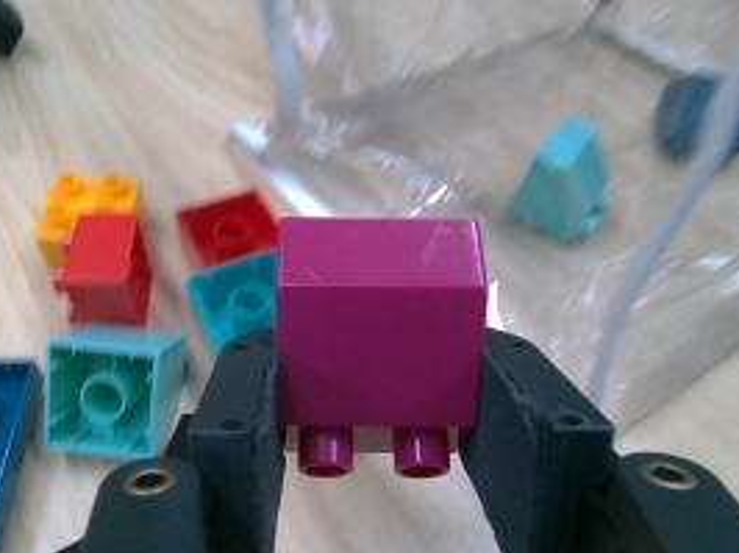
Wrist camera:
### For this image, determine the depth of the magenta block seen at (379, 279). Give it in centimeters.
around 9.3 cm

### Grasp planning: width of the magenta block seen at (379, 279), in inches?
around 1.3 in

